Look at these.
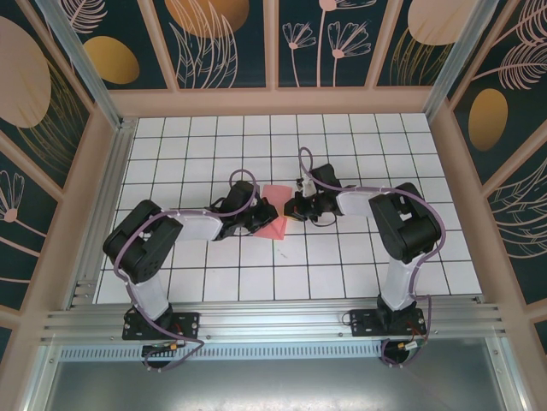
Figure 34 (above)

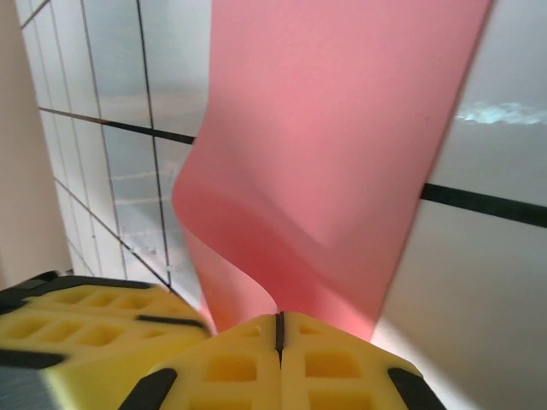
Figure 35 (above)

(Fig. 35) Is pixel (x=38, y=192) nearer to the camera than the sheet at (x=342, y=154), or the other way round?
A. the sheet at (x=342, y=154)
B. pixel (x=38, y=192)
A
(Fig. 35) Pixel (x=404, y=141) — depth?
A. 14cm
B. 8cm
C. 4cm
B
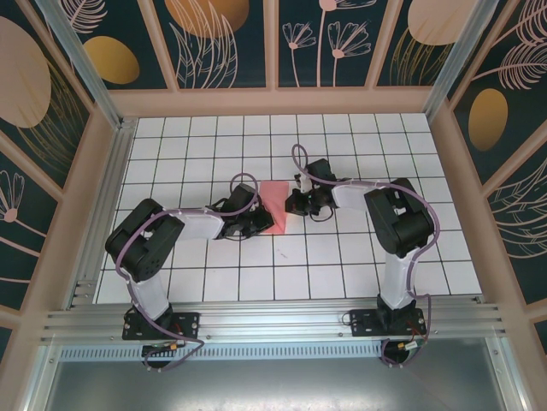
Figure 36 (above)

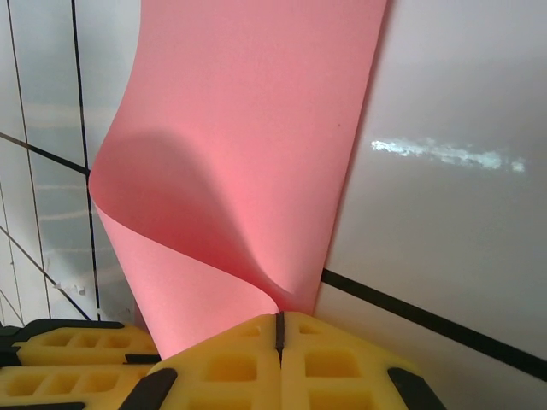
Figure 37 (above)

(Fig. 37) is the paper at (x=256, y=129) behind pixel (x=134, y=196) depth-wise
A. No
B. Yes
A
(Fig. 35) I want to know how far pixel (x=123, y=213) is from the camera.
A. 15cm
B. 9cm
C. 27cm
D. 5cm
C
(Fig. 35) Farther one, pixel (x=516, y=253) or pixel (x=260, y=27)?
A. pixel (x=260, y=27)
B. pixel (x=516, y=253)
A
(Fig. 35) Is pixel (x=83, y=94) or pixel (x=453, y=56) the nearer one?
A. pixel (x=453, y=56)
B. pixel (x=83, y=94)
A
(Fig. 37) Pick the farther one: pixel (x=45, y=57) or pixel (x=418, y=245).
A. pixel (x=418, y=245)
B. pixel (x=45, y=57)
B
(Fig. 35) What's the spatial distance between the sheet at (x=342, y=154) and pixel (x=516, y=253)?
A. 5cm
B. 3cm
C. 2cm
A
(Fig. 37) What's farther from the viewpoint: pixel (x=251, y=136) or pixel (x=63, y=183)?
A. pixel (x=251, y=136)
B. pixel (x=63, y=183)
B
